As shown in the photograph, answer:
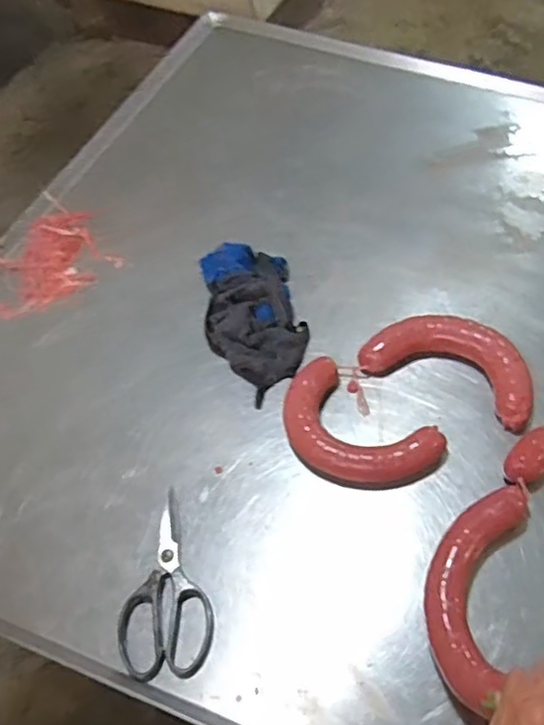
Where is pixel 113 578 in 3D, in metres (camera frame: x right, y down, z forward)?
(-0.170, 0.239, 0.714)

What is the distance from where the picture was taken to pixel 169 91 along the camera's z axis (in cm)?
113.3

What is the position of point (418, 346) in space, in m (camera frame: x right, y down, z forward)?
(0.184, -0.016, 0.802)

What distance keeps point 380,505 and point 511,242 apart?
1.457 ft

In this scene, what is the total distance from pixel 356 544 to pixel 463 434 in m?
0.182

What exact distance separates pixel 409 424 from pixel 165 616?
345 millimetres

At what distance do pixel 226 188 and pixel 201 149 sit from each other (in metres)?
0.076

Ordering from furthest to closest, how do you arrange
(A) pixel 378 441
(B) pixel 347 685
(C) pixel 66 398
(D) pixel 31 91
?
(D) pixel 31 91 → (C) pixel 66 398 → (A) pixel 378 441 → (B) pixel 347 685

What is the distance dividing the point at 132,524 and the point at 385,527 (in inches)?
11.19

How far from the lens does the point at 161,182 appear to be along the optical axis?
104.3 centimetres

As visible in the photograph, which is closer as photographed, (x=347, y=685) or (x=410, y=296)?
(x=347, y=685)

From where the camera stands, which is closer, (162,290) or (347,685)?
(347,685)

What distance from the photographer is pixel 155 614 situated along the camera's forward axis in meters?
0.661

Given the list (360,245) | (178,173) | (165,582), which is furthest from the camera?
(178,173)

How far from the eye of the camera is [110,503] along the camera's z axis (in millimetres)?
762

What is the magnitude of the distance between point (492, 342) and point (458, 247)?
20.0cm

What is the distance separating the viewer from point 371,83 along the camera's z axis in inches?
46.05

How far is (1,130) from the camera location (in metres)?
2.384

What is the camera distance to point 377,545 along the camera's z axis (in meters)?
0.677

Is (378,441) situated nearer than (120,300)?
Yes

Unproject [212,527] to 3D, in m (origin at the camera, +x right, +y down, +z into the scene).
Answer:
(-0.063, 0.186, 0.719)

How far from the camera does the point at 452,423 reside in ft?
2.444

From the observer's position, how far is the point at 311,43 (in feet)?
3.995
